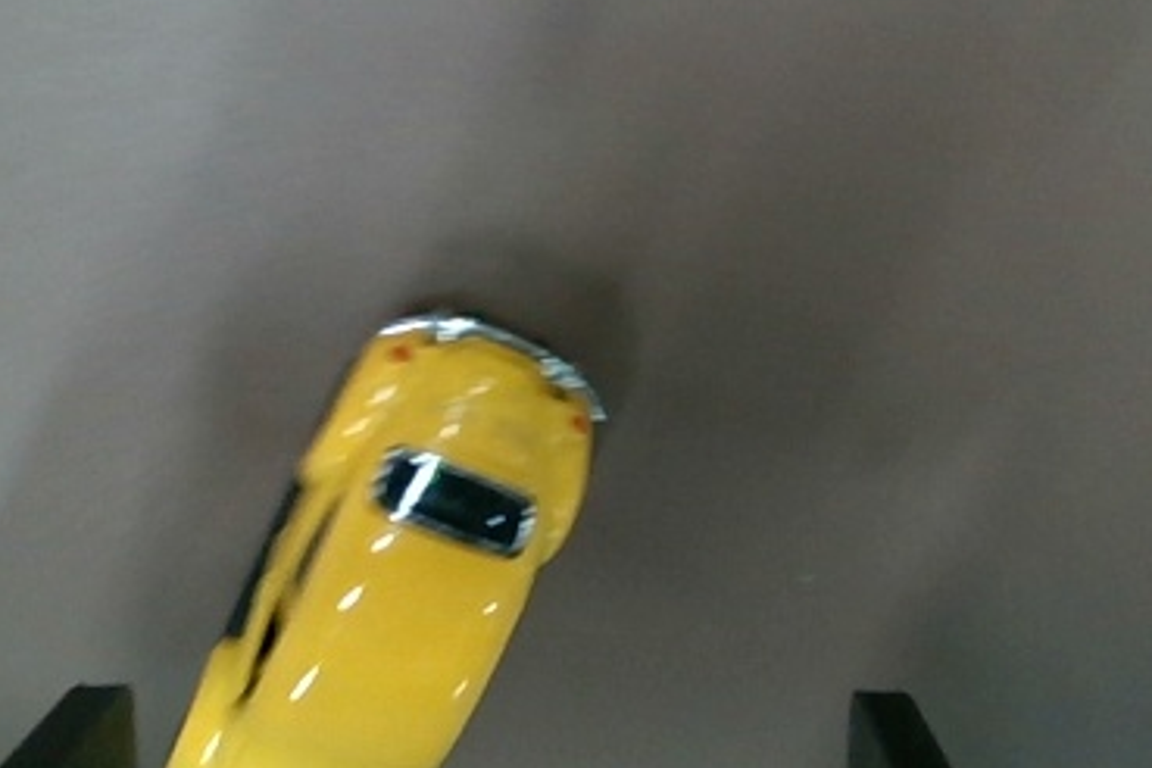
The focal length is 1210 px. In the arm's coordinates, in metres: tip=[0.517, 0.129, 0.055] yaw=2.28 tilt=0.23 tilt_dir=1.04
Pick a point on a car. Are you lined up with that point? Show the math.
Car: at (391, 597)
Spot straight below the gripper: (492, 599)
Gap right in the image ≈ -0.016 m
Gap up in the image ≈ 0.002 m
Image right, in the arm's axes = (cos(yaw), sin(yaw)) = (cos(2.28), sin(2.28)) = (-0.651, 0.759)
Image up, in the arm's axes = (-sin(yaw), cos(yaw)) = (-0.759, -0.651)
Move = gap right × image right + gap up × image up = -0.016 × (-0.651, 0.759) + 0.002 × (-0.759, -0.651) = (0.009, -0.013) m
New position = tip + move = (0.517, 0.129) + (0.009, -0.013) = (0.526, 0.116) m
Length of the move = √(0.009² + (-0.013)²) = 0.016 m
Lined up (within 0.02 m)? 0.016 < 0.02, so yes
